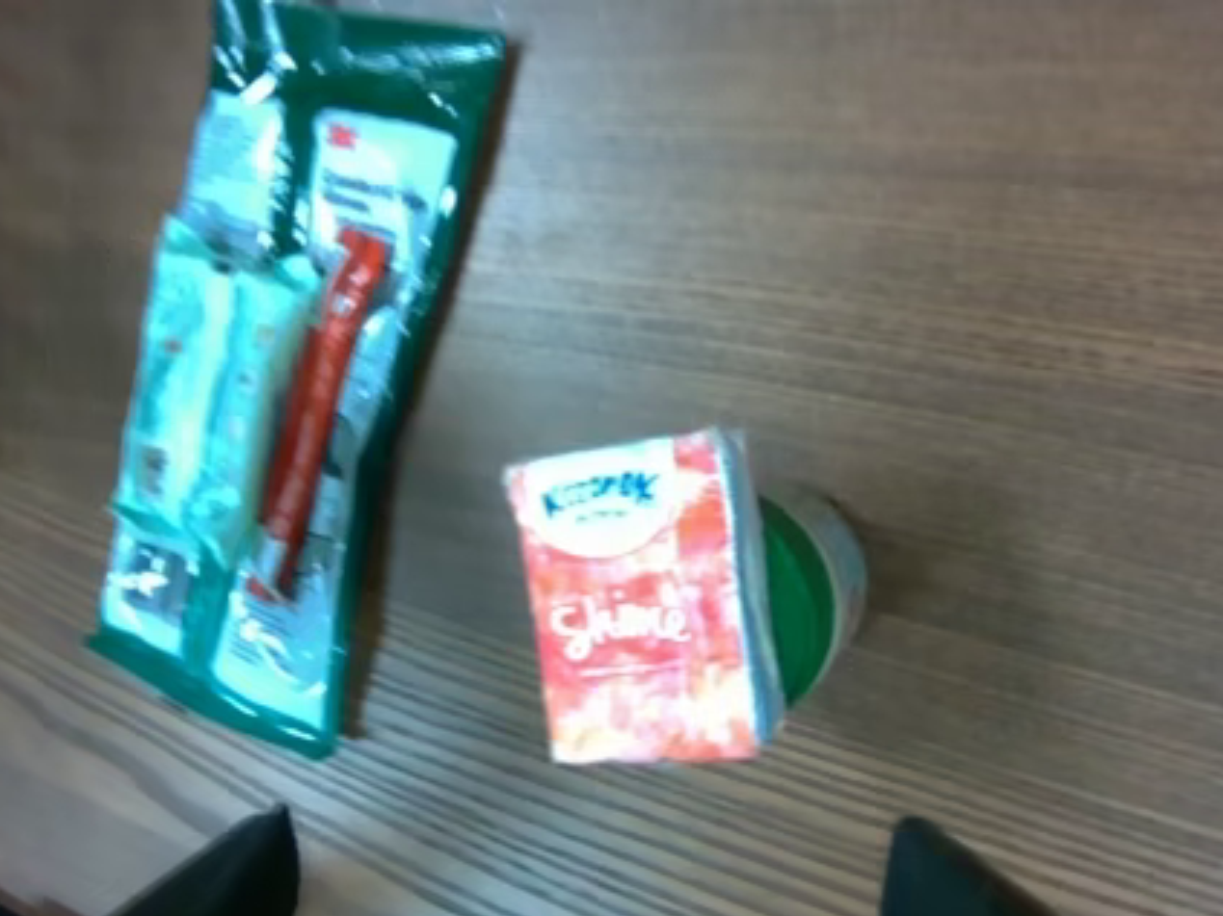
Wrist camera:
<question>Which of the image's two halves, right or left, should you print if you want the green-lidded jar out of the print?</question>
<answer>left</answer>
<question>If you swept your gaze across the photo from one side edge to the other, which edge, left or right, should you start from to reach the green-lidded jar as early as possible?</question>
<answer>right</answer>
